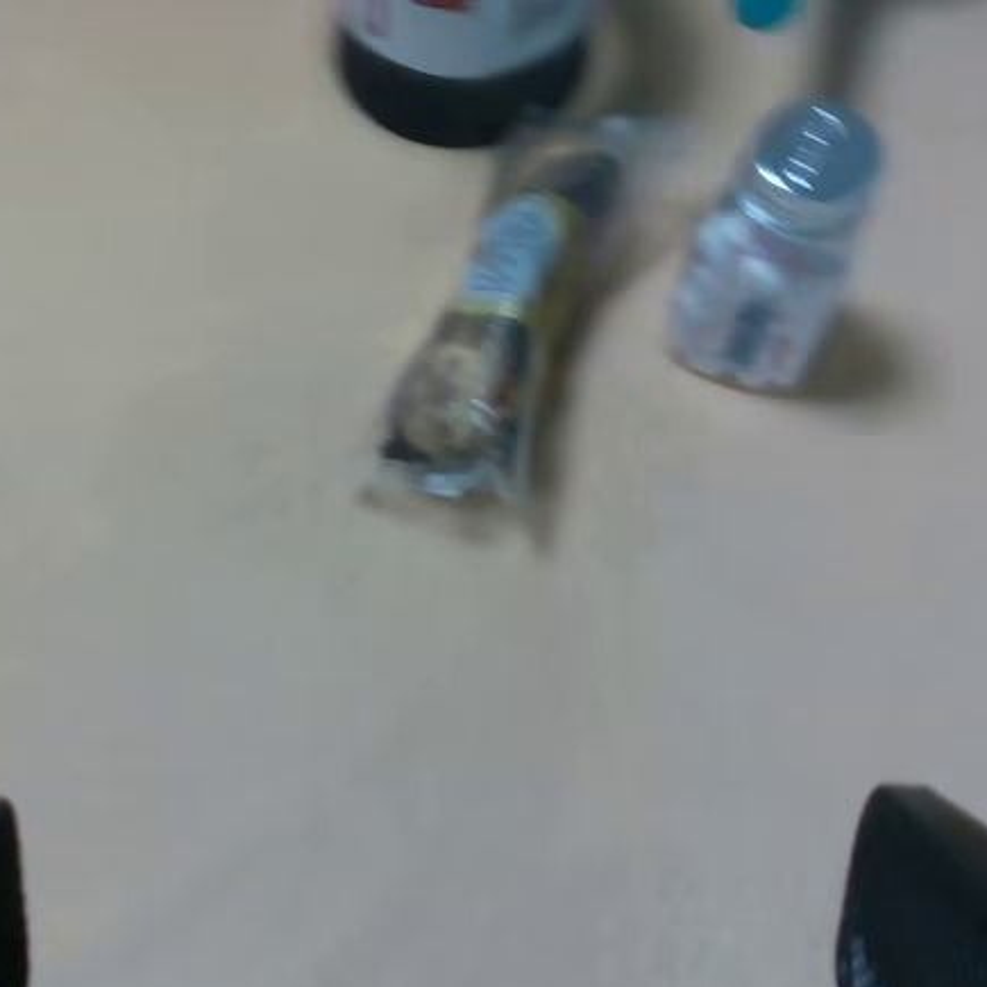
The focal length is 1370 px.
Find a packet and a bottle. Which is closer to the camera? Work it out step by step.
Packet: pixel (459, 420), depth ≈ 35.6 cm
Bottle: pixel (445, 73), depth ≈ 40.2 cm
Comparison: 35.6 < 40.2
Closer to the camera: packet
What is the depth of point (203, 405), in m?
0.398
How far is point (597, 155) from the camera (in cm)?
38.7
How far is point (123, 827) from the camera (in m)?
0.346
